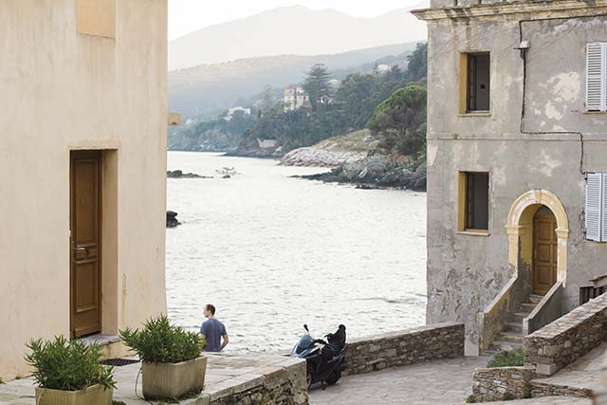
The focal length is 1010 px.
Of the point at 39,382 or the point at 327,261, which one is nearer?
the point at 39,382

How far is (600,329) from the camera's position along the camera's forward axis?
615 inches

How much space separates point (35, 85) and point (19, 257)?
63.4 inches

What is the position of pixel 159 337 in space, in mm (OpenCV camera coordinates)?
(-1216, 1139, 8578)

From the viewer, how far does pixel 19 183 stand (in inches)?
367

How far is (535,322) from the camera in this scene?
68.3 feet

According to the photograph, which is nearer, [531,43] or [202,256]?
[531,43]

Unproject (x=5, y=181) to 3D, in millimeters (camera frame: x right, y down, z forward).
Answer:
(-2689, -188, 9141)

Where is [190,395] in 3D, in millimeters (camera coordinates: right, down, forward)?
(-976, 1667, 8734)

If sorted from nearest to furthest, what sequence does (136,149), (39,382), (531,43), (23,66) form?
(39,382) < (23,66) < (136,149) < (531,43)

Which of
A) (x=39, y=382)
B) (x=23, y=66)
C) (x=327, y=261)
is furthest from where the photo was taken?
(x=327, y=261)

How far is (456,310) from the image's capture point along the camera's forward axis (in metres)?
24.0

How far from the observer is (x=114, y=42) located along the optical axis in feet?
34.9

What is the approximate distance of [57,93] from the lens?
979 centimetres

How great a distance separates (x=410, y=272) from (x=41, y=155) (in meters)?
50.9

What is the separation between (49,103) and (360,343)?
10.5 meters

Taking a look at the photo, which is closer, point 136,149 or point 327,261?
point 136,149

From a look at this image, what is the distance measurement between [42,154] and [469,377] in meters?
11.5

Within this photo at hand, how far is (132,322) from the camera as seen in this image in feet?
36.4

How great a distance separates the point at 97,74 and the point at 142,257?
2.13m

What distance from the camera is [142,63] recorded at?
1116 centimetres

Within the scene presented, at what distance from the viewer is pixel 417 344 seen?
20.4m

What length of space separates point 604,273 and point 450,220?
392 cm
